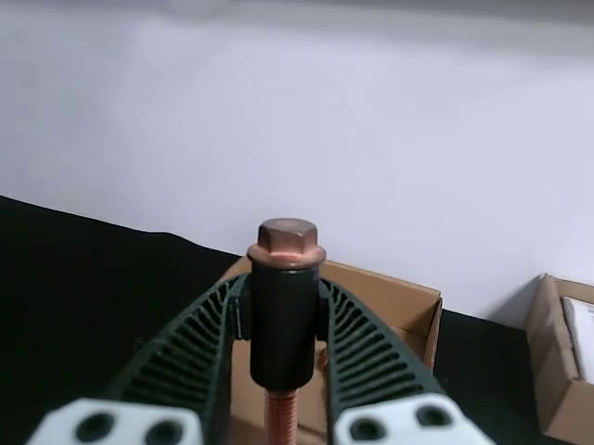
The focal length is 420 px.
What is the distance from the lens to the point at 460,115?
0.29 metres

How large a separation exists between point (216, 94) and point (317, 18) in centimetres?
10.2

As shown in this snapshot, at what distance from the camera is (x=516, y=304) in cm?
33.6

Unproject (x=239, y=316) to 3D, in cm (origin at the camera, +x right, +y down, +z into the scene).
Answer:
(-1.9, 2.6, 11.7)

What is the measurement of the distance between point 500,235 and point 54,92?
0.41 m

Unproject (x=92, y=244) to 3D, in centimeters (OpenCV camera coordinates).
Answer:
(-20.9, 2.1, 40.7)

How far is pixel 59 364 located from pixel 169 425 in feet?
0.84

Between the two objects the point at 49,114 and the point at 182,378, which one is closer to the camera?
the point at 182,378

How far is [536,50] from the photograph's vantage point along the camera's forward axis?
26.0 centimetres

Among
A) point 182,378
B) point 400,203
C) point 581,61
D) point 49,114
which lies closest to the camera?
point 182,378

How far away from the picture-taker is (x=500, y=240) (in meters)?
0.32

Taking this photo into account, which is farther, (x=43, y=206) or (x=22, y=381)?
(x=43, y=206)

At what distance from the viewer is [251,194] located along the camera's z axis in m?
0.37

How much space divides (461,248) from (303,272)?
251 millimetres

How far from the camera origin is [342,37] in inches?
11.58

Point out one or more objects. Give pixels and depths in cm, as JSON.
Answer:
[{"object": "sleeve", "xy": [279, 335], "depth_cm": 11.7}]

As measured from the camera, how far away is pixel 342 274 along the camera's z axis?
12.83 inches

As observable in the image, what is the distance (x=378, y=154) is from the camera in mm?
321
